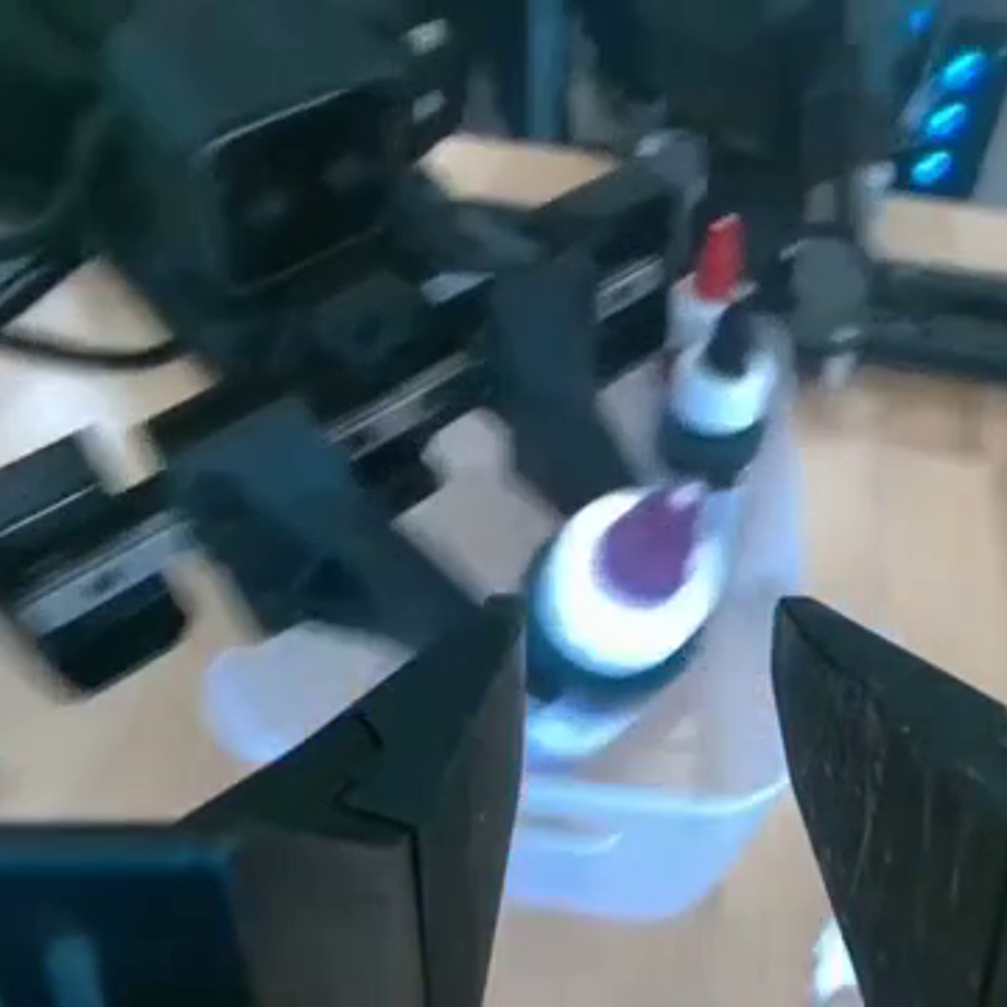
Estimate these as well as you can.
[request] The cap at column 650, row 541 — how wide is it in reality, in cm?
[reply] 1.2 centimeters.
[request] Depth to the cap at column 650, row 541, please. Give it in cm.
[reply] 13.5 centimeters.
